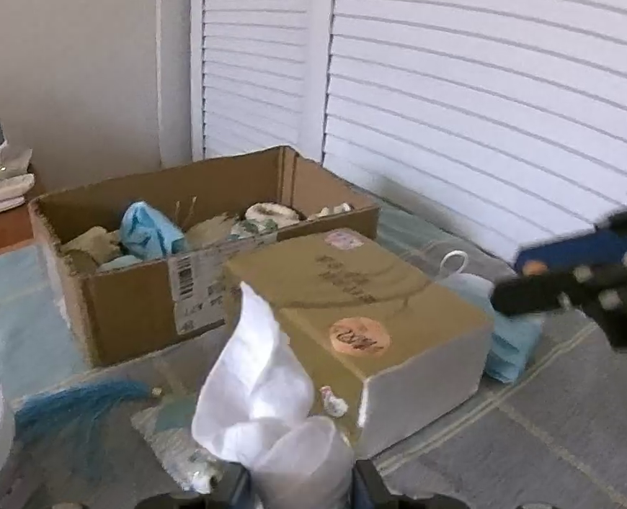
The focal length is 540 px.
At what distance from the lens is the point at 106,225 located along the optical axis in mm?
406

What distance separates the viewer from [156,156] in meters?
1.075

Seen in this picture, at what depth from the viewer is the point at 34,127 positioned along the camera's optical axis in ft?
2.918

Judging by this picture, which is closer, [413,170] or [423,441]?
[423,441]

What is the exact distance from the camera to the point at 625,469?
25.3 cm

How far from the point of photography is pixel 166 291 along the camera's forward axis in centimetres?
31.6

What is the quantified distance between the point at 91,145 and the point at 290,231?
0.776 m

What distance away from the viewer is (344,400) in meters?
0.247

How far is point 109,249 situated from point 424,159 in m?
0.323

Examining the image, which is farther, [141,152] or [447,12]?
[141,152]

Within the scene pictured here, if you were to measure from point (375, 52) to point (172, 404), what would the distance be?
0.441 m

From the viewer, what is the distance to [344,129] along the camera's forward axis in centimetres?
63.2

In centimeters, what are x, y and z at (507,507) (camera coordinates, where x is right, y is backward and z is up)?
(9.8, -23.3, -12.3)

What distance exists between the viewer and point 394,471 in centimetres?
25.4

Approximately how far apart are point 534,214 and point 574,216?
4.0 centimetres

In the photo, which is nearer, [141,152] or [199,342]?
[199,342]

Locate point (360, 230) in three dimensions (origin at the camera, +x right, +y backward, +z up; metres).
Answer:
(0.034, -0.390, 0.018)
